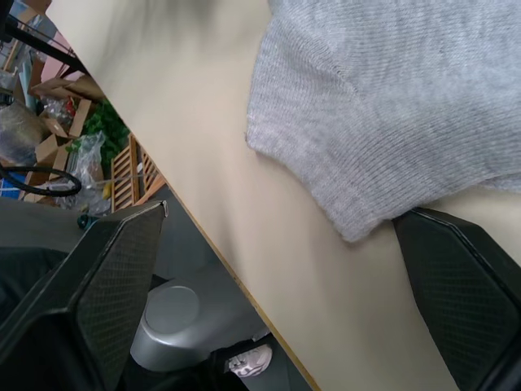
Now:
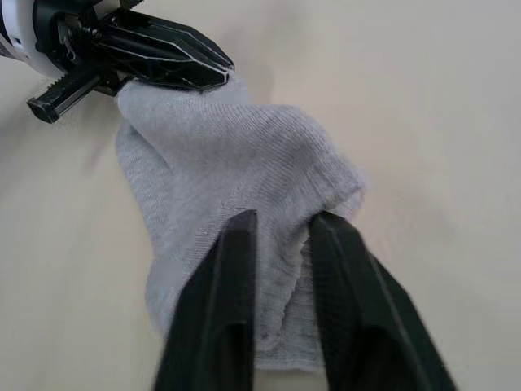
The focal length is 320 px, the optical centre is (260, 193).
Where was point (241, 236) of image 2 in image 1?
on the gripper
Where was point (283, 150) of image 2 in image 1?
moved
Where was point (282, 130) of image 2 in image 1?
moved
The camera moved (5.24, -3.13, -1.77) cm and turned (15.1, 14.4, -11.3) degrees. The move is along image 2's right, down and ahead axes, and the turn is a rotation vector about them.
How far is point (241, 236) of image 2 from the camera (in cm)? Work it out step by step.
Same point in image 1: it moves with the camera, so can't triangulate
Depth ≈ 7.7 cm
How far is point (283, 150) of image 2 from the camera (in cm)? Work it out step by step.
Same point in image 1: it moved, so can't triangulate
Depth ≈ 10.4 cm
